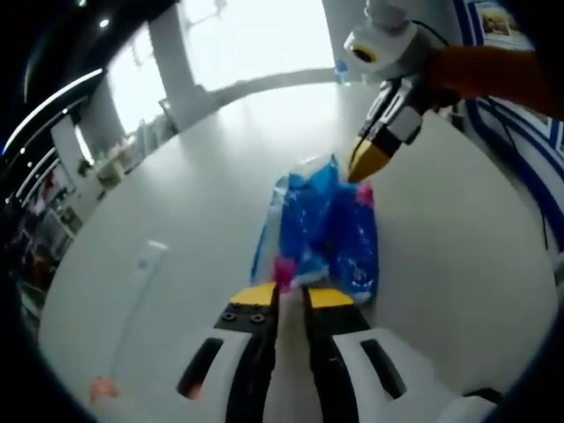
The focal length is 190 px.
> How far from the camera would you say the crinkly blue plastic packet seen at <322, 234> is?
~141 mm.
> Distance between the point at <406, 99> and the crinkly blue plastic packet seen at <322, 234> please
~131 mm.
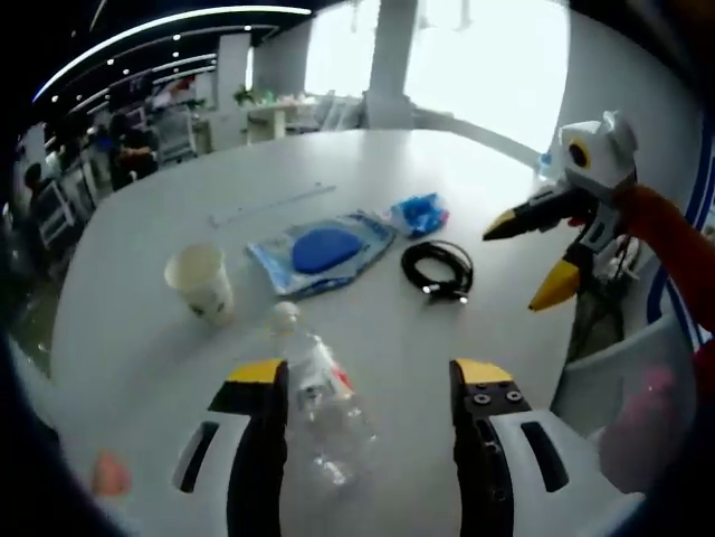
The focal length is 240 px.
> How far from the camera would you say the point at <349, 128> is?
~2186 mm.
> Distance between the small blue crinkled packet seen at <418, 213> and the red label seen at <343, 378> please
~348 mm.
